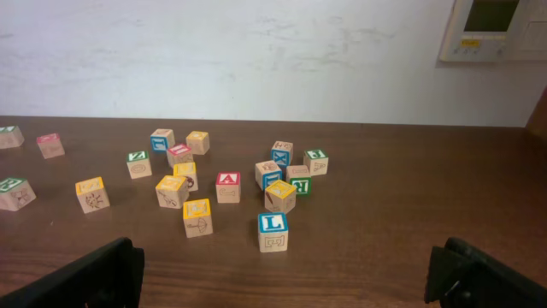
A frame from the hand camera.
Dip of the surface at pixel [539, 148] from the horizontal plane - 0°
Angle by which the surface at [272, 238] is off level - 89°
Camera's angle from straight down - 61°
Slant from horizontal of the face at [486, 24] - 89°
